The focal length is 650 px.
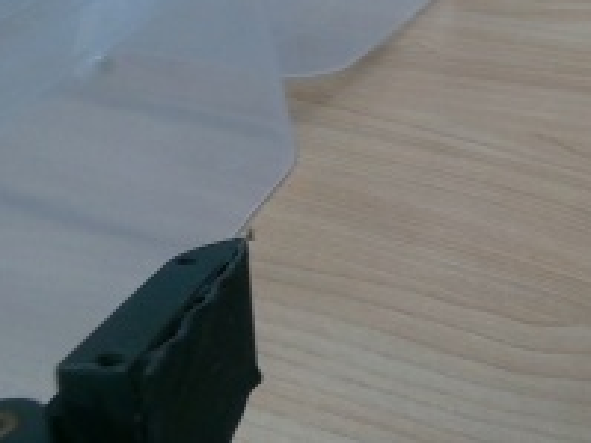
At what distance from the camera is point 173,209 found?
0.219m

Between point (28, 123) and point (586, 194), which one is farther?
point (586, 194)

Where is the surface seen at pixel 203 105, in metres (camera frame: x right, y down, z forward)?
(-0.028, -0.037, 0.217)

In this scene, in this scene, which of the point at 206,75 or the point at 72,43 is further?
the point at 206,75

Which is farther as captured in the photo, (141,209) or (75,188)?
(141,209)

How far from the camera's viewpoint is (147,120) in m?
0.198

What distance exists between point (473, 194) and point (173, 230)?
10.8 cm

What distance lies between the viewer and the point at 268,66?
238 mm

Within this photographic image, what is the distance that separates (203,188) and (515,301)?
11.0 cm

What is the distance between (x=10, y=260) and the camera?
177mm

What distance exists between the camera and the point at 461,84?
29.6 centimetres

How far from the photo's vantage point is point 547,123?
26.3 cm

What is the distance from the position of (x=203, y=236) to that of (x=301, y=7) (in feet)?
0.348

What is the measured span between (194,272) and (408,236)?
151mm

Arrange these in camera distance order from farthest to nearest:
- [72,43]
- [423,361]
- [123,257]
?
[123,257] > [423,361] > [72,43]

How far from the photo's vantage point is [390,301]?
20.8 centimetres

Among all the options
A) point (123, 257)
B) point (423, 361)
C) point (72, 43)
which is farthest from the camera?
point (123, 257)

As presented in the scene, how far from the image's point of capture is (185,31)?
19.8cm

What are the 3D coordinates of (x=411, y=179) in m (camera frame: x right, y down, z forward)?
(0.046, -0.016, 0.251)

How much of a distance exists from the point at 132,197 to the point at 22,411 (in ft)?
0.458

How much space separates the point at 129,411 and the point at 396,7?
0.989 ft

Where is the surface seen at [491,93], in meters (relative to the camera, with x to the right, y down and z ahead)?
(0.090, -0.059, 0.288)

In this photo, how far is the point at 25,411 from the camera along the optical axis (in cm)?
6.8
